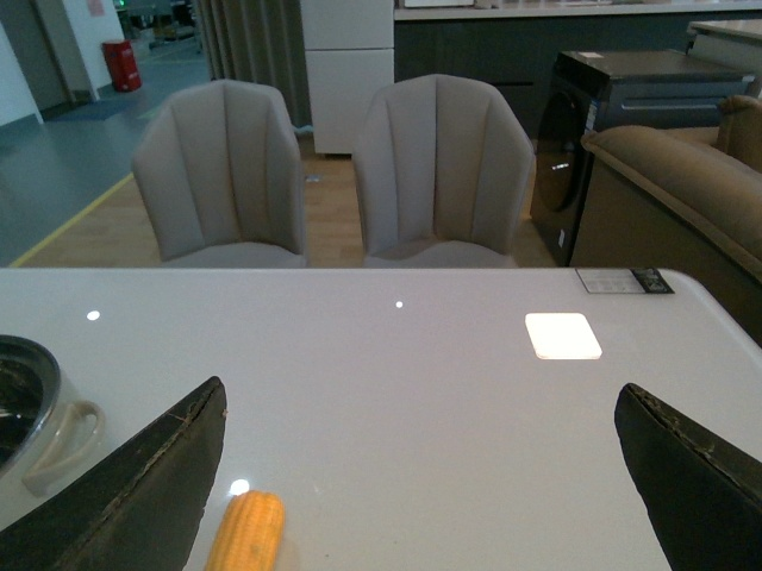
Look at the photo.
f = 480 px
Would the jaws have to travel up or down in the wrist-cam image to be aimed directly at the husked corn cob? Camera frame says down.
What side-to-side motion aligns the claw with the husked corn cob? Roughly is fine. Roughly 11 centimetres left for the husked corn cob.
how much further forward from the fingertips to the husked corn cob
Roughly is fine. 15 centimetres in the pointing direction.
